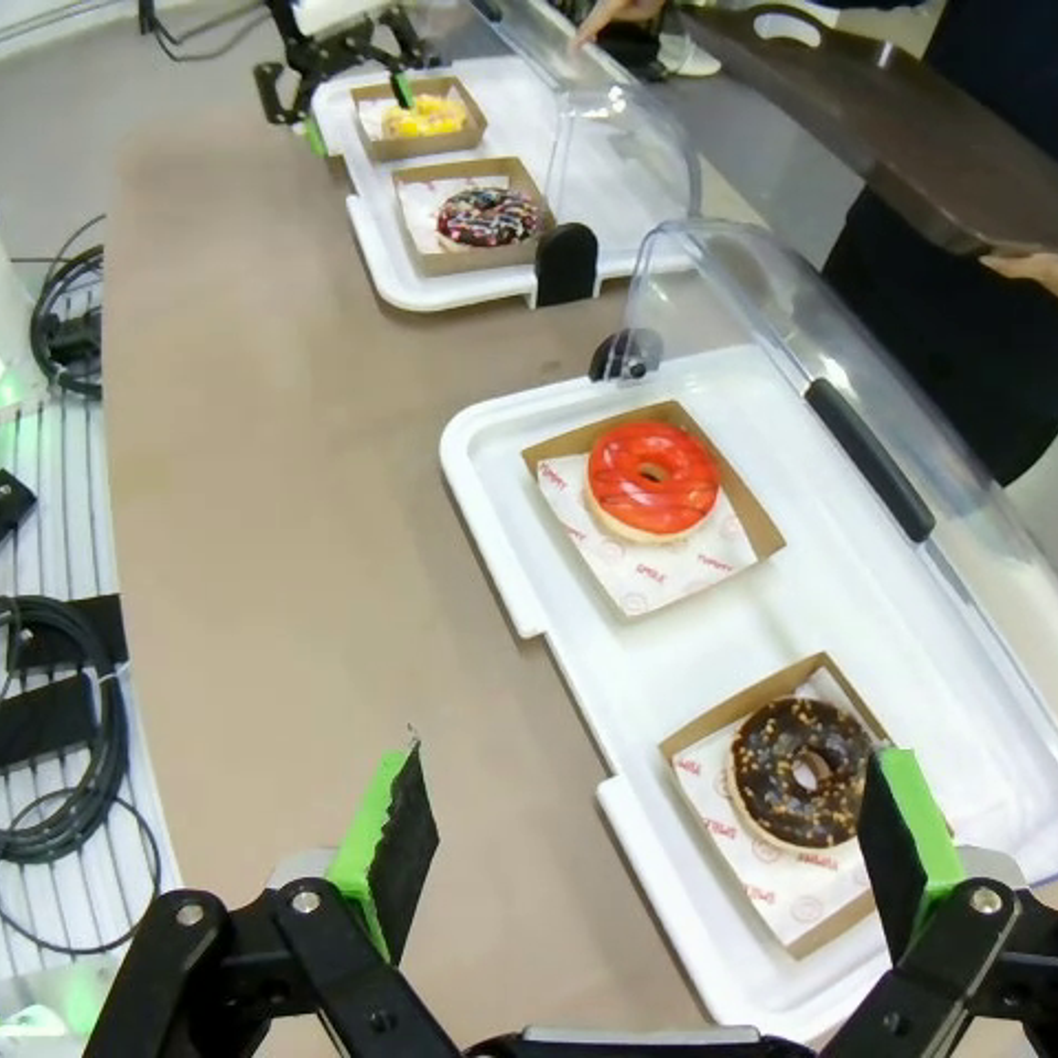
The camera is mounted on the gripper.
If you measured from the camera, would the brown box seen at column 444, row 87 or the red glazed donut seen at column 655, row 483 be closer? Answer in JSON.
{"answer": "red glazed donut"}
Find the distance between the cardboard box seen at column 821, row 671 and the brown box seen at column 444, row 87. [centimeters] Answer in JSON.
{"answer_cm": 77.8}
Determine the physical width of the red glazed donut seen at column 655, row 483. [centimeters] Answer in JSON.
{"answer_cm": 8.7}
